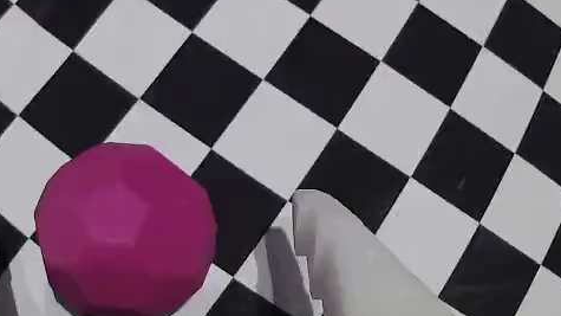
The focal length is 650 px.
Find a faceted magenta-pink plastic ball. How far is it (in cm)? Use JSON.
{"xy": [126, 230], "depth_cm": 10.2}
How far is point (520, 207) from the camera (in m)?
0.137
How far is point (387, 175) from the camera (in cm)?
13.9
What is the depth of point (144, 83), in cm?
14.4
